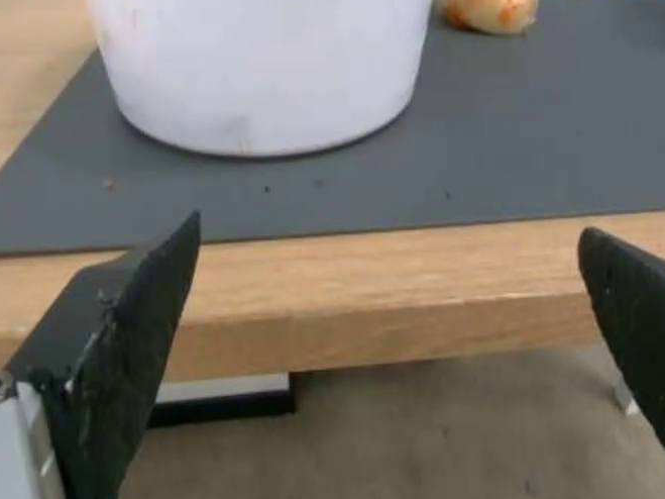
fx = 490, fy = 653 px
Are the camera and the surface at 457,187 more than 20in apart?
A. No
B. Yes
A
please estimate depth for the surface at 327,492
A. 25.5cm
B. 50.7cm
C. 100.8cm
C
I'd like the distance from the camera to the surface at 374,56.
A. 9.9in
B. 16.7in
A
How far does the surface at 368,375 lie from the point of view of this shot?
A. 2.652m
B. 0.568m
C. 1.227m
C
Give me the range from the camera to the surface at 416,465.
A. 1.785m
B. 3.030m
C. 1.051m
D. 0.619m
C
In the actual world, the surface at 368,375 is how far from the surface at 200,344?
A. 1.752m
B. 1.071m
B
